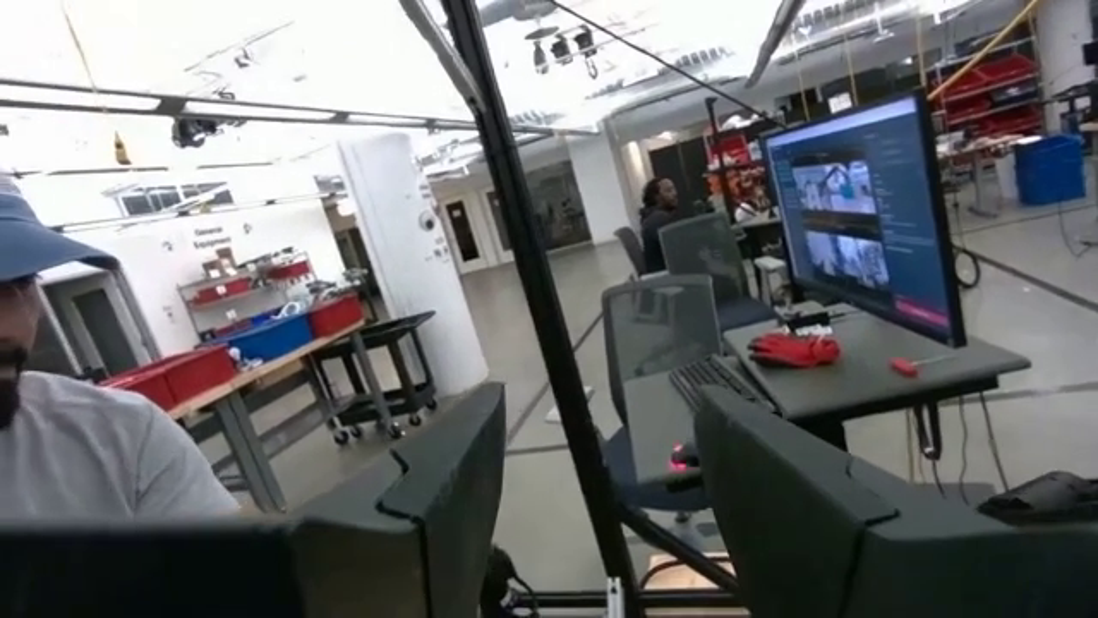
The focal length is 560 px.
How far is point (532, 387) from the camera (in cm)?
470.5
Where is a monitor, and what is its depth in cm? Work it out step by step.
Position in the image: (851, 163)
Endpoints: (841, 114), (888, 320)
Size in the image = sqrt((888 - 841)^2 + (320 - 114)^2) = 211 px
Real size ≈ 41.4 cm
Distance = focal length * real size / size in the image = 560 * 41.4 / 211 = 109.9 cm
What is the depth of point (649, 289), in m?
2.183
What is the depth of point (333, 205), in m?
5.664
